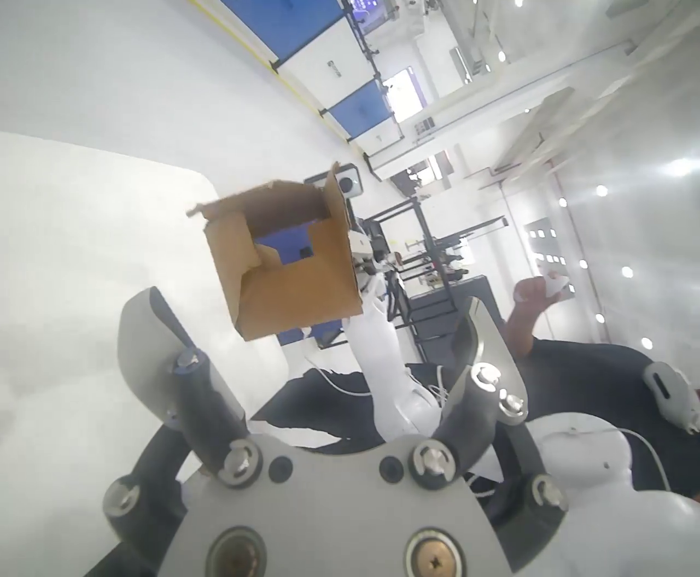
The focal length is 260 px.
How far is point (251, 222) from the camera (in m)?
0.161
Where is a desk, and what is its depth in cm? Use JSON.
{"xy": [82, 217], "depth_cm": 39.6}
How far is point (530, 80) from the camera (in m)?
3.919
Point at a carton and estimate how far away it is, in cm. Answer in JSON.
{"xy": [296, 289], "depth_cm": 16.2}
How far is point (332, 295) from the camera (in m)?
0.161
